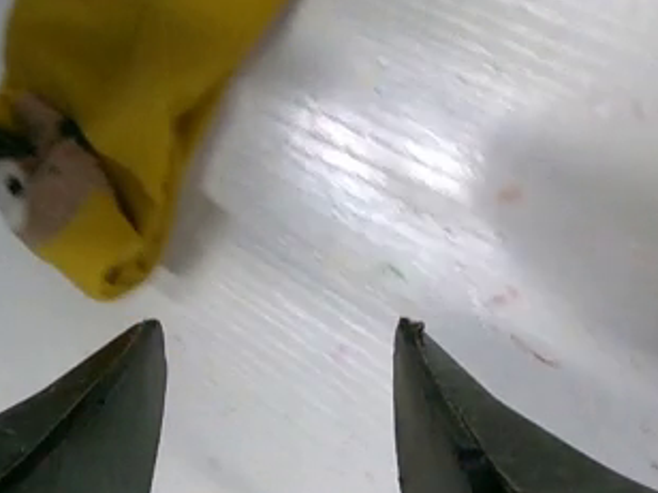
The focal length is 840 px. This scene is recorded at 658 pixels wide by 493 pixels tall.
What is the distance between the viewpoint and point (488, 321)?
0.718ft

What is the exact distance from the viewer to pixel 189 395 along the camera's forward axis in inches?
10.67

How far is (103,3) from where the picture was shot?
0.779 ft

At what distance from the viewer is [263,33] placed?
8.87 inches

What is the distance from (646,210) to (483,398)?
4.17 inches

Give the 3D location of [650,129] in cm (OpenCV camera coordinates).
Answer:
(7.3, -2.7, 19.1)

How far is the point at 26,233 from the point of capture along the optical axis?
0.778ft

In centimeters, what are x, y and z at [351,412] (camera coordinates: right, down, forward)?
(0.6, 4.8, 24.4)

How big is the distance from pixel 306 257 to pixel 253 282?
0.021m

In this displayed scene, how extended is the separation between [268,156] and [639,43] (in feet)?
0.334

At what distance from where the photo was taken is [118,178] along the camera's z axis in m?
0.243

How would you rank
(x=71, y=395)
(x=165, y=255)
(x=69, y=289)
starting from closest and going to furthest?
(x=71, y=395)
(x=165, y=255)
(x=69, y=289)

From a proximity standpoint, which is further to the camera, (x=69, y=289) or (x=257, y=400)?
(x=69, y=289)

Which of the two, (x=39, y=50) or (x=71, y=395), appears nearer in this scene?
(x=71, y=395)

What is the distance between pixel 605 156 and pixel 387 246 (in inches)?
2.40

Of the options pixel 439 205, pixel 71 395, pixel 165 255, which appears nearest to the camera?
pixel 71 395

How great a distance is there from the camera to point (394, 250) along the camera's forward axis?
227mm

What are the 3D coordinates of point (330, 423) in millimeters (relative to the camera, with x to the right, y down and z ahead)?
(0, 52, 248)

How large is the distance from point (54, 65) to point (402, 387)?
0.169 m

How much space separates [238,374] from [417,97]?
4.07 inches

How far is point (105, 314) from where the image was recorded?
0.919 feet

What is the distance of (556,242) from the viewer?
20.6cm

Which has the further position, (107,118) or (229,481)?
(229,481)
